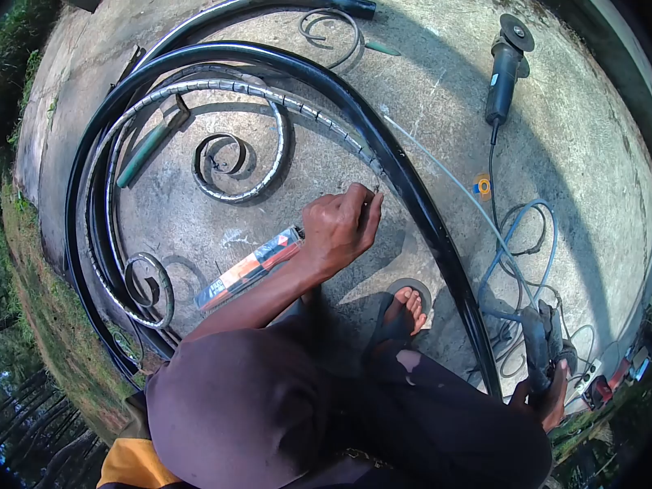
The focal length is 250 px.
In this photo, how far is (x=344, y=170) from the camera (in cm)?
45.3

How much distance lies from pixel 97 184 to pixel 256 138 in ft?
1.563

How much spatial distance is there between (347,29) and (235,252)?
53.9 centimetres

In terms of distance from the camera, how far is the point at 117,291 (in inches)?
20.34

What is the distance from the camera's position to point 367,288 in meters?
0.508

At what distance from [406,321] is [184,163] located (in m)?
0.581

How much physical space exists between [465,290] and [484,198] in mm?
201

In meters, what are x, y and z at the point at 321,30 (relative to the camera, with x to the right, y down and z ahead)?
(-0.003, -0.443, 0.378)

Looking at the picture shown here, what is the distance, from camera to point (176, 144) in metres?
0.454

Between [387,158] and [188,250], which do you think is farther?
[188,250]

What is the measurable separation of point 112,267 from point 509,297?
41.83 inches

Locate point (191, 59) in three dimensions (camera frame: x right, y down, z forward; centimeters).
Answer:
(-24.7, -34.8, 32.1)

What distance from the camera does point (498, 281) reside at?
495 millimetres

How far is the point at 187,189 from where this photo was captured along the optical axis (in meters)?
0.478

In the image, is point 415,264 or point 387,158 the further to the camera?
point 415,264

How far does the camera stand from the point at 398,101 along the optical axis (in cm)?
41.2

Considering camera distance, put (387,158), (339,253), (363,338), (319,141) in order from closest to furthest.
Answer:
(339,253)
(387,158)
(319,141)
(363,338)

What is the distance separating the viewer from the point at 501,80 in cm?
33.2

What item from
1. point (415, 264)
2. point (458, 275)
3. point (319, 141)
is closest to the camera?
point (458, 275)

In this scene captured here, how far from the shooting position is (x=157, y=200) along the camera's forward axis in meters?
0.488

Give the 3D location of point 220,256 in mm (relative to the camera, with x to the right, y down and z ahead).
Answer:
(-229, 26, 509)

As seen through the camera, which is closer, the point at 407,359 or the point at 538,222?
the point at 407,359

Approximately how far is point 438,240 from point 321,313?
27.9 cm
